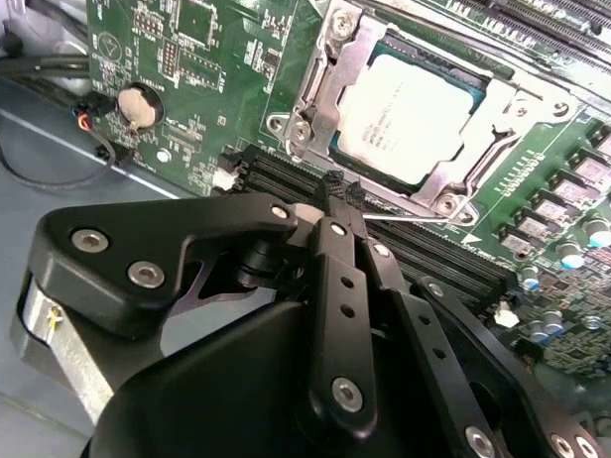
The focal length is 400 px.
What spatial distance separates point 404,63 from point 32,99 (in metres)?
0.214

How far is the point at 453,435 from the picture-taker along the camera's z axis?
2.50 inches

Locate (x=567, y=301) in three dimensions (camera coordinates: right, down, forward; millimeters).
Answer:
(125, 35, 186)

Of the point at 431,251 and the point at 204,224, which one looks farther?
the point at 431,251

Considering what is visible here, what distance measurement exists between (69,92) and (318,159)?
6.12 inches

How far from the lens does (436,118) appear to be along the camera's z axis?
0.145m

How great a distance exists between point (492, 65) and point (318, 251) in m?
0.092

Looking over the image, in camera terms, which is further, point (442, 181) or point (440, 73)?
point (442, 181)

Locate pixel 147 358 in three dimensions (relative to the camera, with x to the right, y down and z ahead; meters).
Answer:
(-0.028, 0.023, 0.069)

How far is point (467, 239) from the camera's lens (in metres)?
0.183

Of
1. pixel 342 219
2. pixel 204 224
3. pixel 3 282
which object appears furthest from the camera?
pixel 3 282

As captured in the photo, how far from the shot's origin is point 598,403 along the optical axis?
0.205 metres

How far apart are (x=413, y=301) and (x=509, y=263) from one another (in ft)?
0.359

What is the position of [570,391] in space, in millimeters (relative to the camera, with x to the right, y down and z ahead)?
(146, 89, 214)

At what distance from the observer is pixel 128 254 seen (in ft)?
0.240

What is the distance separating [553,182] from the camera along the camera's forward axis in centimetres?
15.0

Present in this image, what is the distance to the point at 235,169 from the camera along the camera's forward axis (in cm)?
18.1

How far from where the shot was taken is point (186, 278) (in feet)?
0.312

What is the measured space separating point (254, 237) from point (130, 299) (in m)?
0.043

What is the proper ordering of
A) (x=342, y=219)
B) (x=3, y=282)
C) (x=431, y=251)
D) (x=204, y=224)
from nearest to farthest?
1. (x=204, y=224)
2. (x=342, y=219)
3. (x=3, y=282)
4. (x=431, y=251)

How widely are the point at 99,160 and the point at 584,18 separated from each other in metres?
0.222

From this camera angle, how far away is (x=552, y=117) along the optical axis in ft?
0.455

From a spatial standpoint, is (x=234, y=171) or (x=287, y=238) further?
(x=234, y=171)
